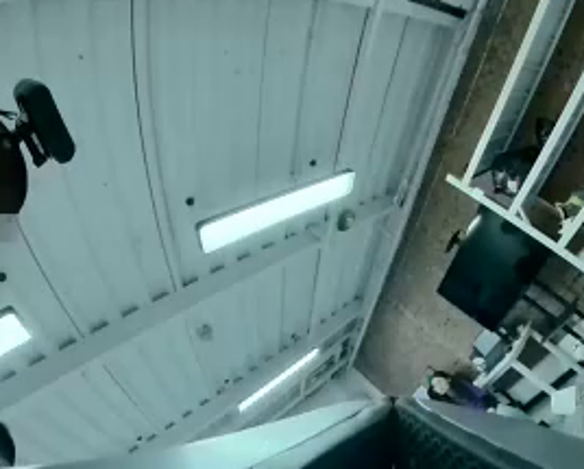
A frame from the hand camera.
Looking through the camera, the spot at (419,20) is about 2.295 m away.
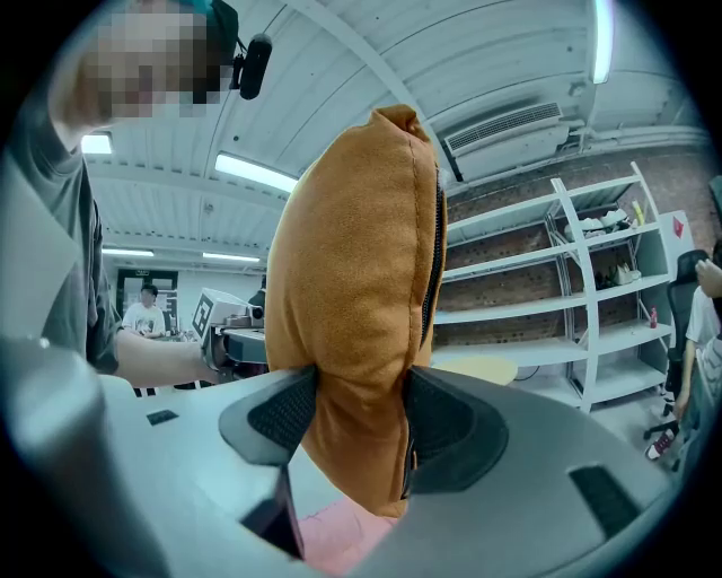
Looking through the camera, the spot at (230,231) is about 2.727 m away.
